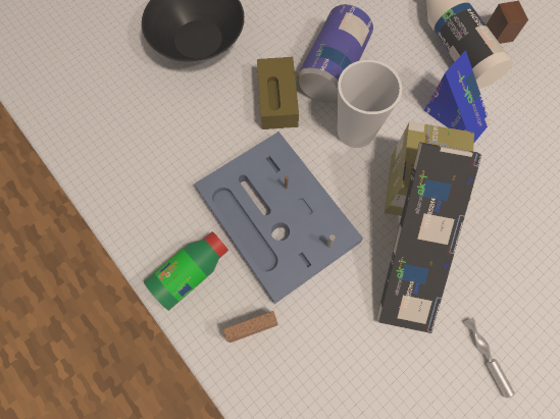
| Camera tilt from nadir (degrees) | 19 |
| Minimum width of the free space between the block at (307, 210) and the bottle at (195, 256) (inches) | 0.4 |
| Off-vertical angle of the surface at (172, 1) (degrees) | 39 |
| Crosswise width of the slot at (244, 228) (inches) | 1.0 |
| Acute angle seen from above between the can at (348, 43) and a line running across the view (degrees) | 66 |
